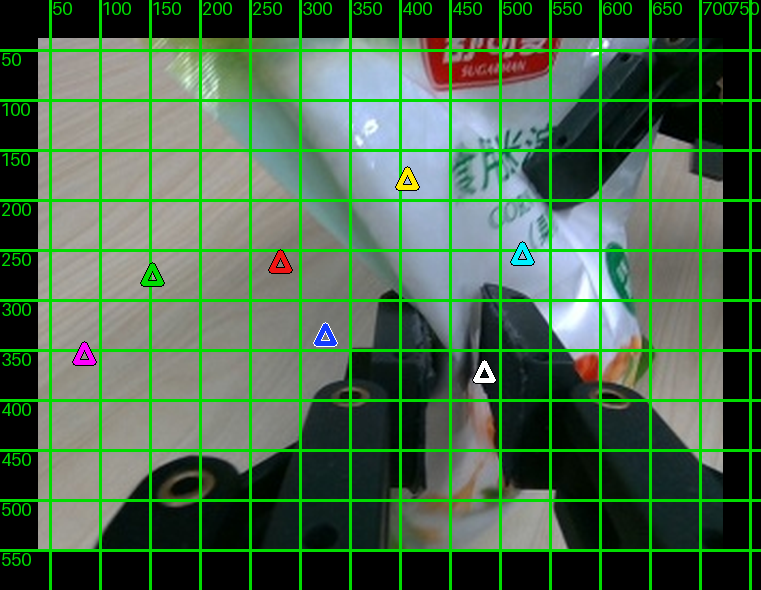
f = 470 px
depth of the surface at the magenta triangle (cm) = 19.8
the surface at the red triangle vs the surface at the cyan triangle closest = surface at the cyan triangle
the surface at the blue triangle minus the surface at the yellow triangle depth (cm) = 12.3
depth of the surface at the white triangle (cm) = 9.5
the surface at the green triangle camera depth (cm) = 22.5
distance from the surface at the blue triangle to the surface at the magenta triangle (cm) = 9.8
